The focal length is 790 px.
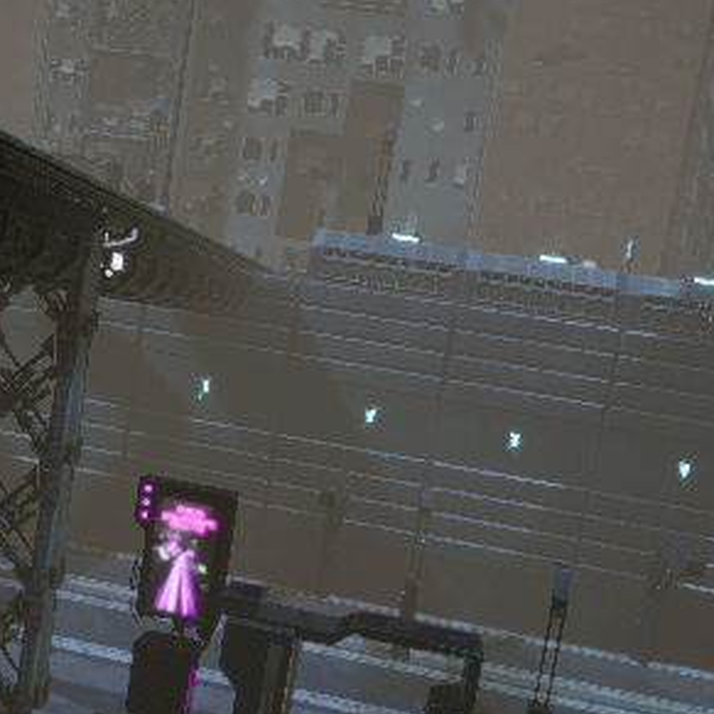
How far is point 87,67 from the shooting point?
43.0 m

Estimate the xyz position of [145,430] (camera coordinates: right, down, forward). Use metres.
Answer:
(-8.48, 3.05, 30.90)

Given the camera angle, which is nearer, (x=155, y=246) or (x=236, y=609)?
(x=236, y=609)

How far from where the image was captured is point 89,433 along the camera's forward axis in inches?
1223

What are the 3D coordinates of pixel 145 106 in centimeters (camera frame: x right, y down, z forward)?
(-1174, -1360, 4400)

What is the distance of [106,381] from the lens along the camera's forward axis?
31.2 metres

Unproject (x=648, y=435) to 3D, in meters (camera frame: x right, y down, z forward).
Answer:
(10.62, 3.00, 29.04)

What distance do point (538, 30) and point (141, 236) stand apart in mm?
61441

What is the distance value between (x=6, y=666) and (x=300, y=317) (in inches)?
622

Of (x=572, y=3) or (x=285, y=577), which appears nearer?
(x=285, y=577)

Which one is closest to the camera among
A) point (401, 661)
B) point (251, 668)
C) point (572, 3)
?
point (251, 668)

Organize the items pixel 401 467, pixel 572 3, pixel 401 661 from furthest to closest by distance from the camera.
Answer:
pixel 572 3 > pixel 401 467 > pixel 401 661

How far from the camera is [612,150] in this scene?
67.3m

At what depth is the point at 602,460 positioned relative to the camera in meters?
29.3

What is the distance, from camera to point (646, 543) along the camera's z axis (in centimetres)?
2897

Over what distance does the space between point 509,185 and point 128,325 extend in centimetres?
4484

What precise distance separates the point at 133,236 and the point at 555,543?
63.5 feet

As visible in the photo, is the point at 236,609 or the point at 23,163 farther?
the point at 236,609

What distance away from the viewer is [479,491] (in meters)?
29.6

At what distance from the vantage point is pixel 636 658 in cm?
2870

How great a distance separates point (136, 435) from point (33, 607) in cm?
1396

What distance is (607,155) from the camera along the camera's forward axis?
6613 centimetres

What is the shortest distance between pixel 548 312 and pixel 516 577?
33.3 feet
